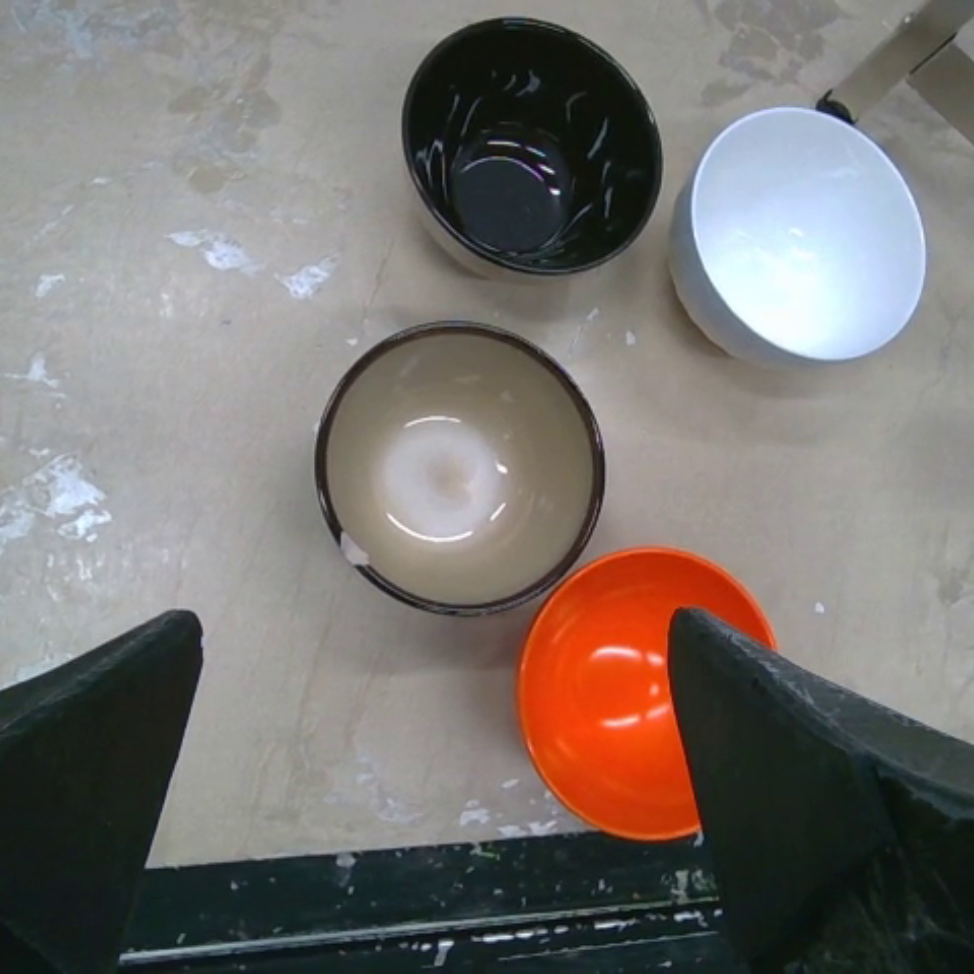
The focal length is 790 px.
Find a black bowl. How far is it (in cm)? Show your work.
Position in the image: (532, 141)
Opposite edges: (404, 147), (660, 147)
Size in the image = 660 - 404 = 256 px
Actual size: about 11.0 cm
Distance = focal length * actual size / size in the image = 790 * 11.0 / 256 = 33.9 cm
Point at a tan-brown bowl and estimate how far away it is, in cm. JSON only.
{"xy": [459, 465], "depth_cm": 34.8}
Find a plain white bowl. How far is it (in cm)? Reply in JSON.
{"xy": [798, 244], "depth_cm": 38.7}
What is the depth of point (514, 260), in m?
0.319
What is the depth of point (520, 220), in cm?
36.9
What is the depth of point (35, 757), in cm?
9.5
